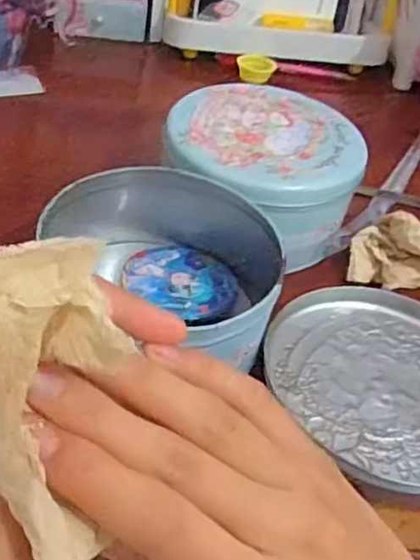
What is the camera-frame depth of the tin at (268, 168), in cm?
43.5
